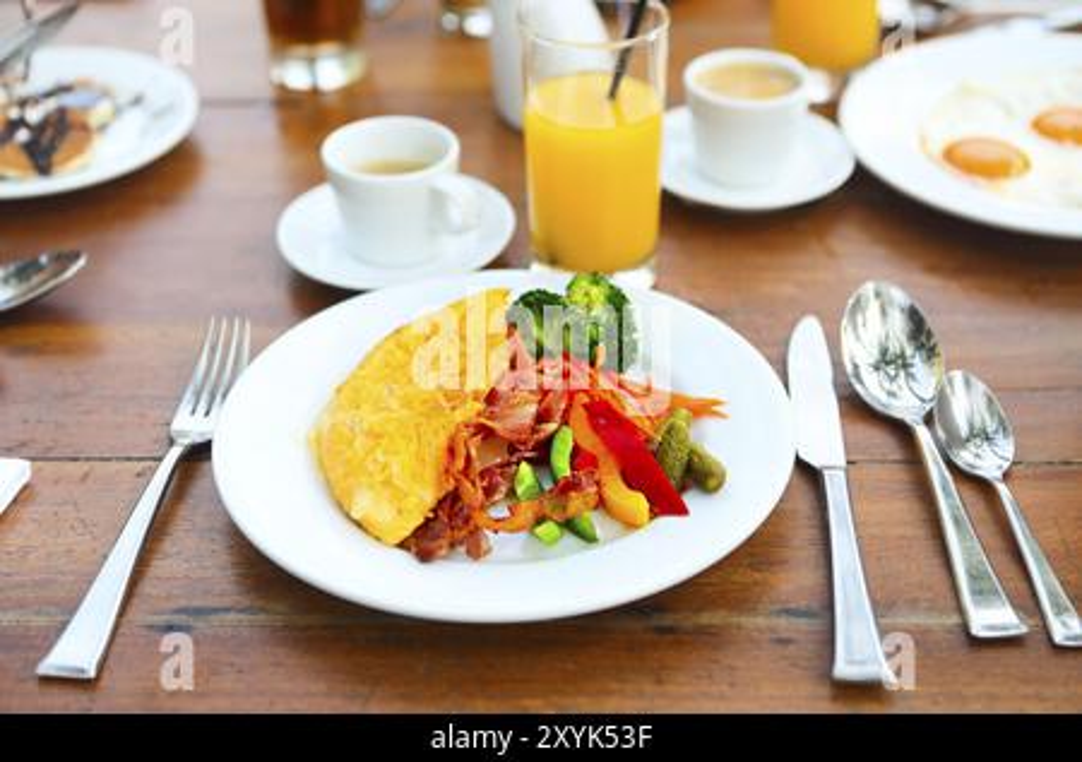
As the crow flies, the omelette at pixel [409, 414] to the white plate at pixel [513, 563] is 9.3 cm.
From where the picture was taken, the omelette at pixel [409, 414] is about 82.3 cm away.
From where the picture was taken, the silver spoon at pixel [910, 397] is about 87.6 cm away.
